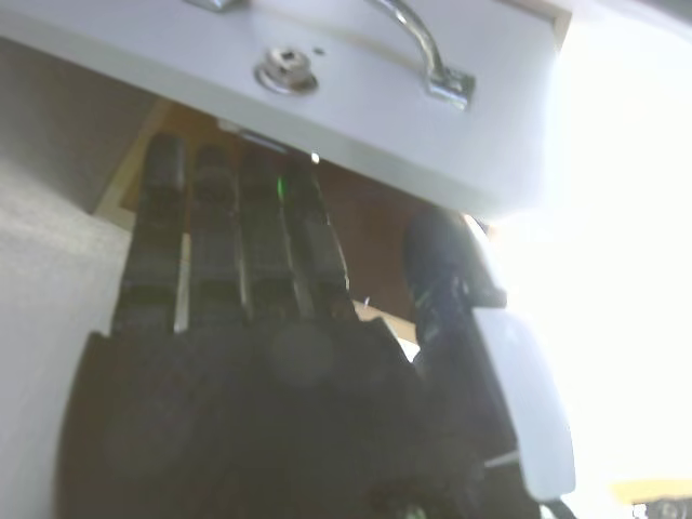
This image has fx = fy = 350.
Query: State how much farther from the camera point column 96, row 290 is than point column 62, row 107.
A: 2.7 cm
B: 8.1 cm
C: 4.7 cm
Result: B
Query: Point column 95, row 318 or point column 41, row 228, farther from camera?
A: point column 95, row 318
B: point column 41, row 228
Result: A
Query: For the log: distance between point column 79, row 220 and point column 29, row 310?
A: 6.4 cm
B: 9.1 cm
Result: A
